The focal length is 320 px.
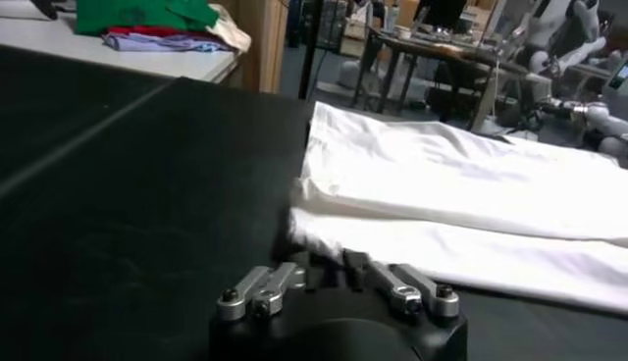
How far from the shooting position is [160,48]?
0.65 meters

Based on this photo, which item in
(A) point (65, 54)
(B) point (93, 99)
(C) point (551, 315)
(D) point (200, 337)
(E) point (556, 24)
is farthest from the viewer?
(E) point (556, 24)

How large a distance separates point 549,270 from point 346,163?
213 mm

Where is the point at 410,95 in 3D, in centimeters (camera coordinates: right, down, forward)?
(113.9, -101.6, 380.7)

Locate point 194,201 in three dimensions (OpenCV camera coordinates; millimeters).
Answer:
(-100, 17, 270)

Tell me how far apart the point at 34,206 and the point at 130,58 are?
0.45 m

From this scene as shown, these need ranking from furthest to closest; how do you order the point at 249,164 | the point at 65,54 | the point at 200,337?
the point at 65,54 → the point at 249,164 → the point at 200,337

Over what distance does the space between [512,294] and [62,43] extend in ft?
2.52

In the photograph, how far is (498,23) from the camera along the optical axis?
6.17 meters

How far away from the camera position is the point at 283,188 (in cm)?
31.1

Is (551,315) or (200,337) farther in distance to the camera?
(551,315)

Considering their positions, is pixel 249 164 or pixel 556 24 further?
pixel 556 24

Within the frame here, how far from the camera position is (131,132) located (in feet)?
1.14

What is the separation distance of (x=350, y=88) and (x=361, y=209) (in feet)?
12.15

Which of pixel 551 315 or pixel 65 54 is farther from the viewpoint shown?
pixel 65 54

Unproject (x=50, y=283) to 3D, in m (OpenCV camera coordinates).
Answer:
(-0.152, 0.059, 0.184)

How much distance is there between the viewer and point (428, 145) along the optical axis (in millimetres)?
449

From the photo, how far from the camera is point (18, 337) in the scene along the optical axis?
15.7cm

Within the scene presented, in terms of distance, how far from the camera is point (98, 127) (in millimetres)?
344

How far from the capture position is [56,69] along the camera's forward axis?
462 millimetres

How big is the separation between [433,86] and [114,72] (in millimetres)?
3854

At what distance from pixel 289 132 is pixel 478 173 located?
249 millimetres

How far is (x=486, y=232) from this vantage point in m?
0.29
